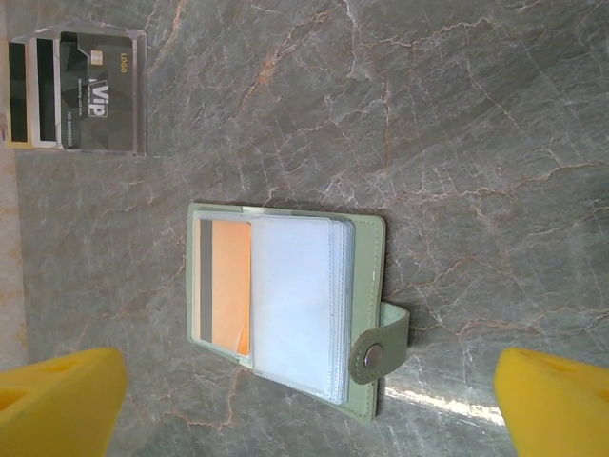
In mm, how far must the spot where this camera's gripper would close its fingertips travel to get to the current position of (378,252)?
93

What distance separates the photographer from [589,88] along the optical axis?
0.419 ft

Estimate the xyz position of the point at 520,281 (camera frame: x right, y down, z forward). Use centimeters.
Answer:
(8.2, 2.2, 14.4)

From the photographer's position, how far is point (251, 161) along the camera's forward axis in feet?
0.771

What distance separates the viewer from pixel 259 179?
0.761 ft

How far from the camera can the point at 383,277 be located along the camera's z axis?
0.593ft

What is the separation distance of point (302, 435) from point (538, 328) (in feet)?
0.483

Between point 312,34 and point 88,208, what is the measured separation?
0.323 meters

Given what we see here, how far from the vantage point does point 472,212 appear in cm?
15.4

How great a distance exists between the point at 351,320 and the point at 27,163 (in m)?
0.560

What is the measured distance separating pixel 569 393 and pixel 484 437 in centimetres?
10.7

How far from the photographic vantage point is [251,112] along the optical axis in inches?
9.20

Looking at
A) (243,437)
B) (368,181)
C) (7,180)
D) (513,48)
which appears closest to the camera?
(513,48)

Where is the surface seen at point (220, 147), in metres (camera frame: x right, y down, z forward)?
(-0.060, -0.054, 0.254)

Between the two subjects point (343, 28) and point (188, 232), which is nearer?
point (343, 28)

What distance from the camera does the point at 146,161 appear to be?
1.041 ft

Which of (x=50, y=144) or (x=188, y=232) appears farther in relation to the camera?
(x=50, y=144)

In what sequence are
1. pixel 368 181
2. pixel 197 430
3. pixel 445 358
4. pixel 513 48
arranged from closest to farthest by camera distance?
pixel 513 48
pixel 445 358
pixel 368 181
pixel 197 430

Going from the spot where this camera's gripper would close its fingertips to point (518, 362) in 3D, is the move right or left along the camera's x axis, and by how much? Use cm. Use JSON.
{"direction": "right", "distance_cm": 4.7}

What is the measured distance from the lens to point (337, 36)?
0.627 feet

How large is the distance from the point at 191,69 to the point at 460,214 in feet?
0.713

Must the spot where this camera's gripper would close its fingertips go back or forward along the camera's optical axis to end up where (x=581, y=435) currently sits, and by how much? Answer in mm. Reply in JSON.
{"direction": "back", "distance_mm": 28}

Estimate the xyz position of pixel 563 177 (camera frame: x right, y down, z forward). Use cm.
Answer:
(9.3, -1.7, 13.4)

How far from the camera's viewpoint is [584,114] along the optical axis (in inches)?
5.08

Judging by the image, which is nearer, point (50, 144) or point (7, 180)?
point (50, 144)

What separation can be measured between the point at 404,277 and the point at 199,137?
0.587 ft

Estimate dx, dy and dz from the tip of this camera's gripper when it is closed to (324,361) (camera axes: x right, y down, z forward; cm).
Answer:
(0.8, 3.6, 10.2)
